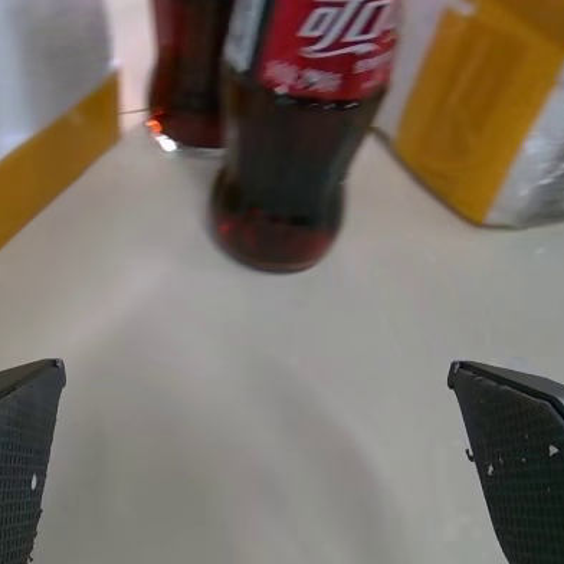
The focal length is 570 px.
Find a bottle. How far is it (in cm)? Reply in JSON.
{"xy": [310, 52], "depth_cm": 16.4}
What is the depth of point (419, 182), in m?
0.270
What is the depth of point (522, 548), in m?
0.080
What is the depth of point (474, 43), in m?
0.221
